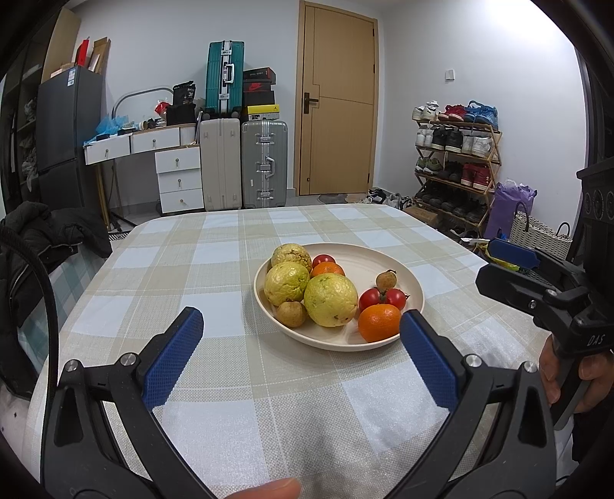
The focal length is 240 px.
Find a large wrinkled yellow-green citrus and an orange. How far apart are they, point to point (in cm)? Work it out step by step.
Large wrinkled yellow-green citrus: at (331, 297), depth ~ 21.0 cm
Orange: at (378, 321), depth ~ 19.8 cm
Gap in the image plane ~ 4.8 cm
Depth gap = 21.0 - 19.8 = 1.2 cm
Total distance = sqrt(gap in the image plane**2 + depth gap**2) = sqrt(4.8**2 + 1.2**2) = 4.9 cm
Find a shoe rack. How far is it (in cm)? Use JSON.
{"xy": [493, 162], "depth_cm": 115.9}
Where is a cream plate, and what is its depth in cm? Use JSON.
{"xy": [361, 264], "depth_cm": 34.5}
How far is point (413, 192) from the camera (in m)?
2.425
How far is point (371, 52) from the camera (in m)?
2.230
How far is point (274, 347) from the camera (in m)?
0.215
